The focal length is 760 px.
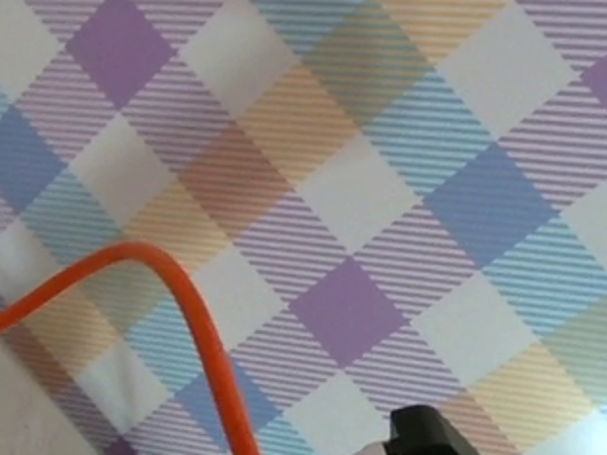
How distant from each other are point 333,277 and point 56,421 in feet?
1.071

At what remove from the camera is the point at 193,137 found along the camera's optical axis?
0.754 metres

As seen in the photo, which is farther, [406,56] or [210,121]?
[210,121]

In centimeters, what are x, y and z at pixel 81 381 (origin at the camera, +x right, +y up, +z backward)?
(-25.4, -17.6, -85.0)

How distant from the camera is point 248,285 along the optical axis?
0.782 metres

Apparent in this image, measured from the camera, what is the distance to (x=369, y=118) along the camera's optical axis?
711 millimetres

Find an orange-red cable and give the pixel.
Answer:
(194, 313)

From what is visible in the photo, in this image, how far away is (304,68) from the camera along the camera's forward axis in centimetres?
71.3

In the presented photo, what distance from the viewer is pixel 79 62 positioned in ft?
2.498

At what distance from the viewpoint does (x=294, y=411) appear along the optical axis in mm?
807

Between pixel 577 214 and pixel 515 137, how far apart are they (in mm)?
90

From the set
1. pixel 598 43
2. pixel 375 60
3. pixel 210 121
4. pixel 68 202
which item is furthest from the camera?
pixel 68 202

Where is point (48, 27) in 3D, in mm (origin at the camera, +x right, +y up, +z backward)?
(-260, 204, -759)

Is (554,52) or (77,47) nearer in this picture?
(554,52)

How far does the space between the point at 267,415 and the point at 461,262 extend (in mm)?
270

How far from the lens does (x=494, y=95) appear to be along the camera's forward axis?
682 mm

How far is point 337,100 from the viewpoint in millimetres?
714

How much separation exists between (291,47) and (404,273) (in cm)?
24.3
